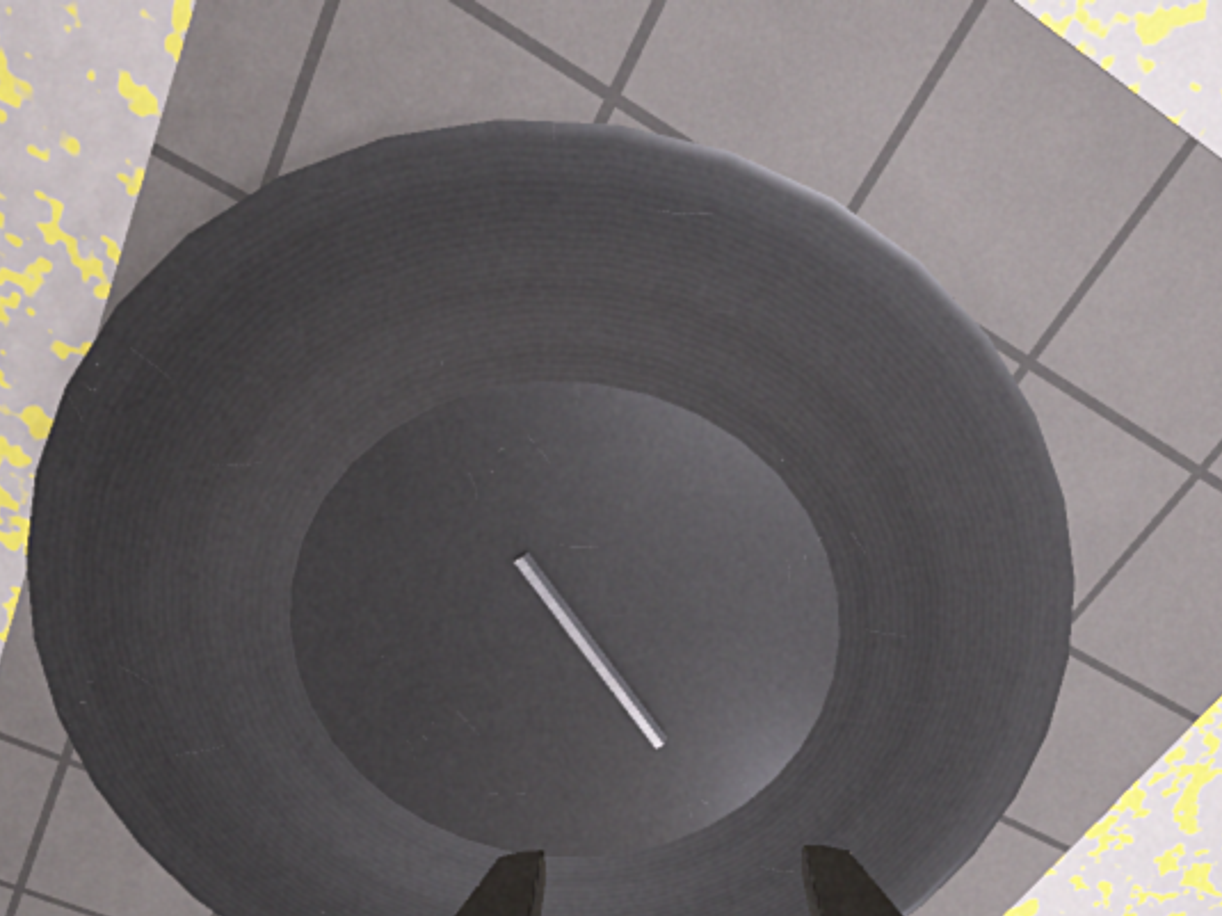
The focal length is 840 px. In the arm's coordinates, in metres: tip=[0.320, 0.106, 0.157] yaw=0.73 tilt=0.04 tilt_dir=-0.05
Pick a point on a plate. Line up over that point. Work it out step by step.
Plate: pixel (658, 480)
Going straight down, the gripper lands at: (651, 508)
Error right in the image ≈ 0.002 m
Error up in the image ≈ 0.007 m
Image right, in the arm's axes = (cos(yaw), sin(yaw)) = (cos(0.73), sin(0.73)) = (0.745, 0.667)
Image up, in the arm's axes = (-sin(yaw), cos(yaw)) = (-0.667, 0.745)
Move = error right × image right + error up × image up = 0.002 × (0.745, 0.667) + 0.007 × (-0.667, 0.745) = (-0.003, 0.007) m
Target = tip + move = (0.320, 0.106) + (-0.003, 0.007) = (0.317, 0.113) m
Distance to move = √((-0.003)² + 0.007²) = 0.008 m
Already lined up (within 0.02 m)? 0.008 < 0.02, so yes
